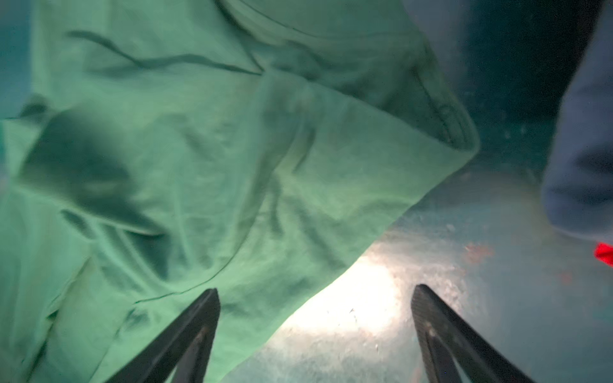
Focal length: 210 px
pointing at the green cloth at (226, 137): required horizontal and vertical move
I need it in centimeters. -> left by 5.1 cm; up by 4.7 cm
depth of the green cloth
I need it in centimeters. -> 14.0 cm
